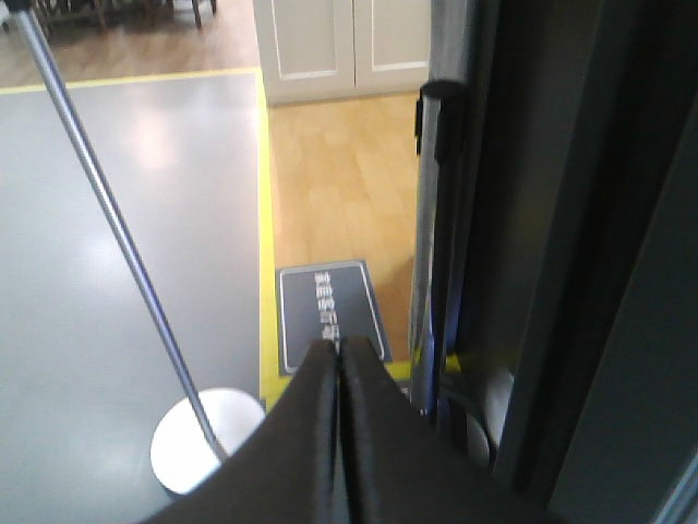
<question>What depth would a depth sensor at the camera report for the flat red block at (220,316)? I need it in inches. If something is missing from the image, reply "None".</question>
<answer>None</answer>
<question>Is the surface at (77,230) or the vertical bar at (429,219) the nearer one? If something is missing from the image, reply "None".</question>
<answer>From the camera's viewpoint, the closer of the surface at (77,230) and the vertical bar at (429,219) is the vertical bar at (429,219).</answer>
